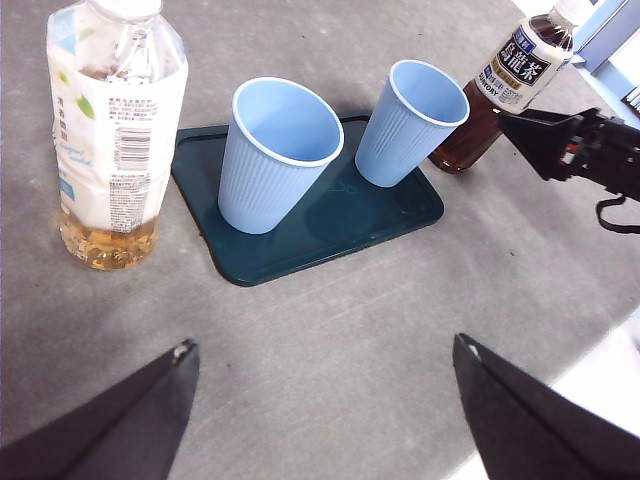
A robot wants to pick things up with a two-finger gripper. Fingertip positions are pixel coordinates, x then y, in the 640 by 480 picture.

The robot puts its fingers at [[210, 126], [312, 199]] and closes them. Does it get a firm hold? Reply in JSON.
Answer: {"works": true}

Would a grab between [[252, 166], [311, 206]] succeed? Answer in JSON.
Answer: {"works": false, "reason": "finger_hits_object"}

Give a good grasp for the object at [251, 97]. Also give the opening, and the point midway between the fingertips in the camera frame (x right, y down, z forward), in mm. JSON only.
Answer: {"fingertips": [[227, 110], [312, 193]], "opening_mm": 90, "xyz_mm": [-43, -66, 336]}

